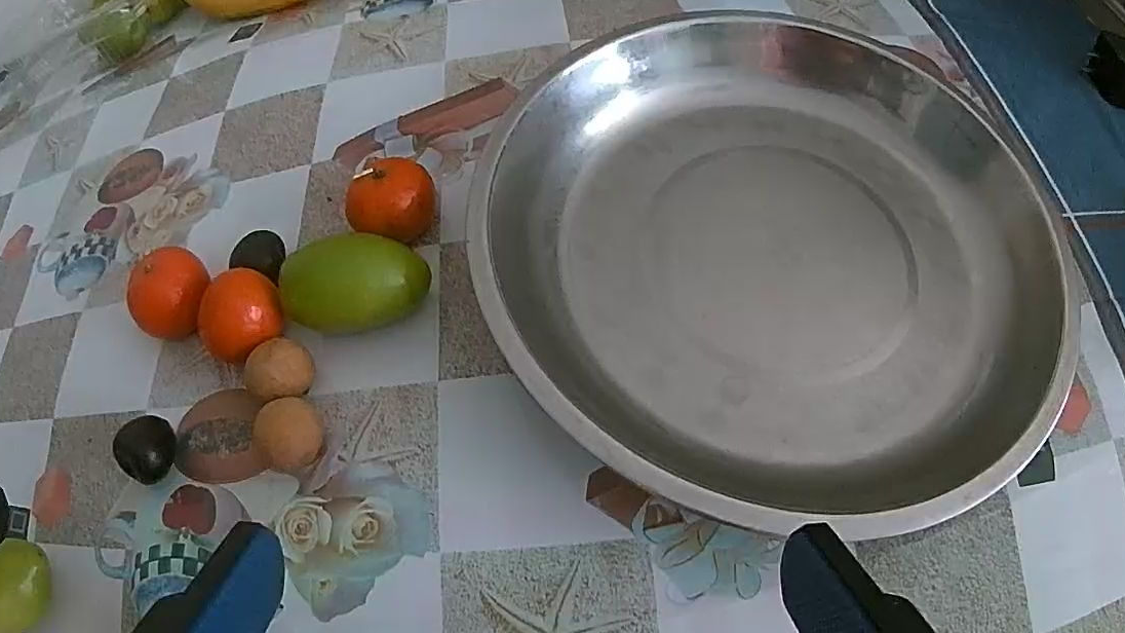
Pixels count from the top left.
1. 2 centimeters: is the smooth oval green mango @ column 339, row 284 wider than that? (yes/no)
yes
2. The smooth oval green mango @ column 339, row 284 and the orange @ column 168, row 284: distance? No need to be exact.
Best guess: 8 centimeters.
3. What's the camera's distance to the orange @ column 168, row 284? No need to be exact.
That's 23 centimeters.
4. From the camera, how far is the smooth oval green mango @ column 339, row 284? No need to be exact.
That's 22 centimeters.
